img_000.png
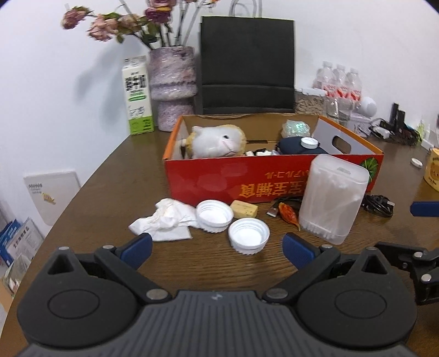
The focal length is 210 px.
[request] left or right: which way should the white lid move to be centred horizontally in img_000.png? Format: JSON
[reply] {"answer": "left"}
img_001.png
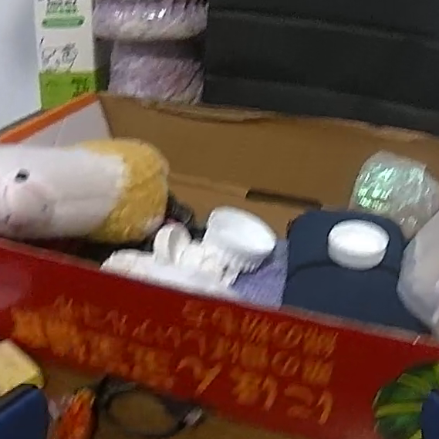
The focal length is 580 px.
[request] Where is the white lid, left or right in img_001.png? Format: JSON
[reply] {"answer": "right"}
